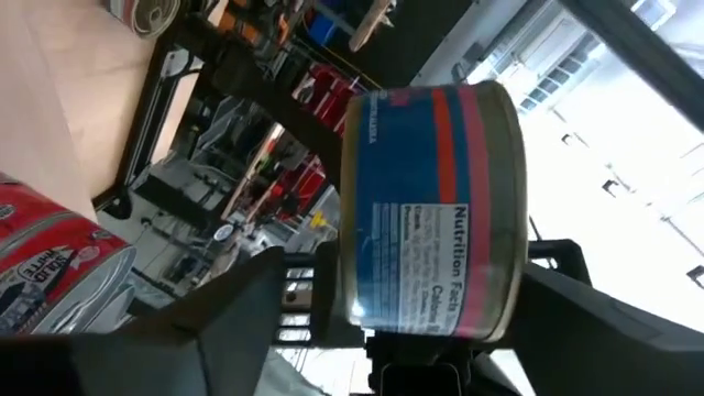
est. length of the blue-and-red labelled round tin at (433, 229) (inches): 3
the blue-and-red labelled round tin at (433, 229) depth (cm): 9
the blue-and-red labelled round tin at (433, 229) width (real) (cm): 4
